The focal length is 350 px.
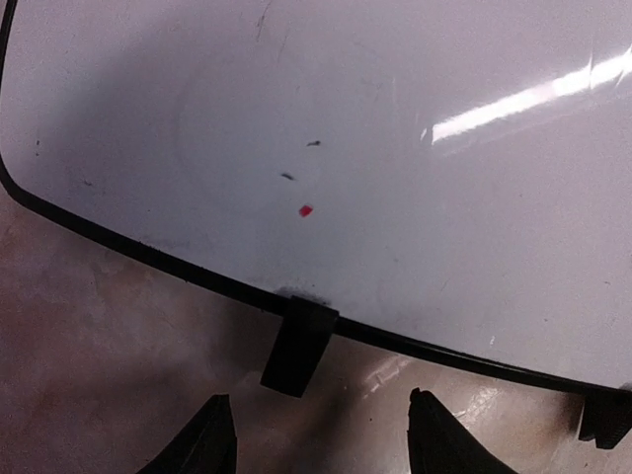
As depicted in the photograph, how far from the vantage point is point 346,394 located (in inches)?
4.58

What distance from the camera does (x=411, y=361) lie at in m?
0.123

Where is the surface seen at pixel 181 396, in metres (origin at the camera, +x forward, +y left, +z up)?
(0.109, 0.048, -0.056)

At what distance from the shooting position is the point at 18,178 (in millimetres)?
89

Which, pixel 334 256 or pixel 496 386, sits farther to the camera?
pixel 496 386

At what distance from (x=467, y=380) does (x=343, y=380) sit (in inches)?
2.01

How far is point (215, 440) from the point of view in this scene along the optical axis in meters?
0.077

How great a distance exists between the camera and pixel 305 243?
8.8 centimetres

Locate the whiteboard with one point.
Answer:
(395, 128)

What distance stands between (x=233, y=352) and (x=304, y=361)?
0.126 ft

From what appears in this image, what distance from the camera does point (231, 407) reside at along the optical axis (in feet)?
0.362

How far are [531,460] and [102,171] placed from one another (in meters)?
0.198

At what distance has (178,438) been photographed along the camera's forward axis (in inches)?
2.66

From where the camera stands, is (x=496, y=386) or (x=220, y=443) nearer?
(x=220, y=443)

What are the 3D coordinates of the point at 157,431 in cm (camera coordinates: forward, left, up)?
(10.3, 5.7, -6.9)

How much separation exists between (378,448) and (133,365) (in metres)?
0.095

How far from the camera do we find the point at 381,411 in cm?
11.6

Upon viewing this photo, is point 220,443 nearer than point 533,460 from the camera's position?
Yes
